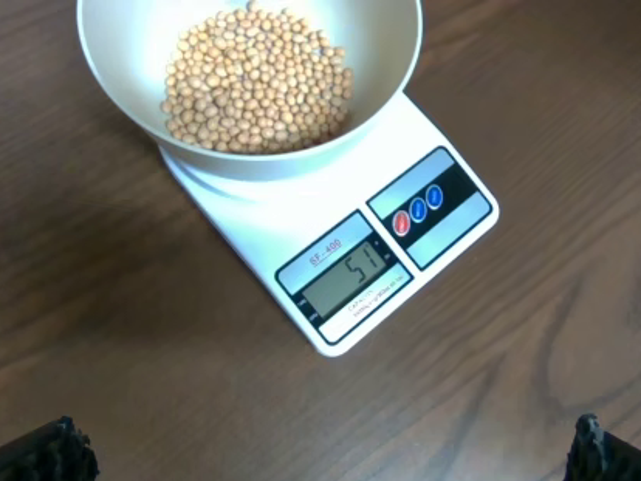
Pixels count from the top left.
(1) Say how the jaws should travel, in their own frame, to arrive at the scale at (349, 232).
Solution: You'd move 10 mm to the right, 37 mm down and 215 mm forward.
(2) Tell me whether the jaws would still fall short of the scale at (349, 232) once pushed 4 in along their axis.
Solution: yes
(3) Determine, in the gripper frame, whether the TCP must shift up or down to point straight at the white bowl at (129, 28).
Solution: It's up.
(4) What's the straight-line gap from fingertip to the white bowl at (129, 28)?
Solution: My estimate: 263 mm.
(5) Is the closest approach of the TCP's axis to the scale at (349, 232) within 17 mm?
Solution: no
